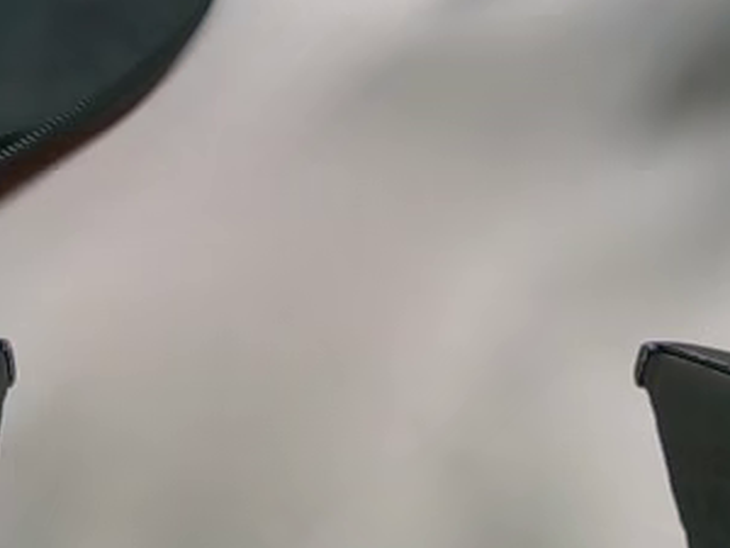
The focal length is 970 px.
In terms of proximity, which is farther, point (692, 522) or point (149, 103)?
point (149, 103)

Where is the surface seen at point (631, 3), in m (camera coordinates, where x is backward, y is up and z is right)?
(-0.256, 0.069, 0.068)

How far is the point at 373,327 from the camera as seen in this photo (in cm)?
18.4

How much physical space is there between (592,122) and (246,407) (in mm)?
107

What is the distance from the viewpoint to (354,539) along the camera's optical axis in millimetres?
154

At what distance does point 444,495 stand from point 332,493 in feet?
0.06

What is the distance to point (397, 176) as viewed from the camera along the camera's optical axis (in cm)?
21.1

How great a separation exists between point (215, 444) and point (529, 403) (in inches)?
2.17

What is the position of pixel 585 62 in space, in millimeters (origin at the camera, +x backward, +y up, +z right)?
(-239, 51, 52)

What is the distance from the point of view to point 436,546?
15.3 cm

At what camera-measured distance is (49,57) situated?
0.24 meters

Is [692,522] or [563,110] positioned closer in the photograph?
[692,522]

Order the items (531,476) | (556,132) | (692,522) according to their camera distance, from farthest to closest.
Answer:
1. (556,132)
2. (531,476)
3. (692,522)

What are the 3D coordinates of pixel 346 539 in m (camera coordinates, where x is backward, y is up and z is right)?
(-0.154, -0.043, -0.003)

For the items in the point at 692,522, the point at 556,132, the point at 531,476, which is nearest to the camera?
the point at 692,522

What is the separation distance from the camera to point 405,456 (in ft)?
0.54

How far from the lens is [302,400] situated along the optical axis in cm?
17.2

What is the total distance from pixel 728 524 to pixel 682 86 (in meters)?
0.16

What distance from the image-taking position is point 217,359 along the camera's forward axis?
178 mm

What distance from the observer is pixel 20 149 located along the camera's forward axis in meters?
0.21

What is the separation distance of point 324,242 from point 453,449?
0.179 ft

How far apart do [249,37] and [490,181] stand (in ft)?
0.26
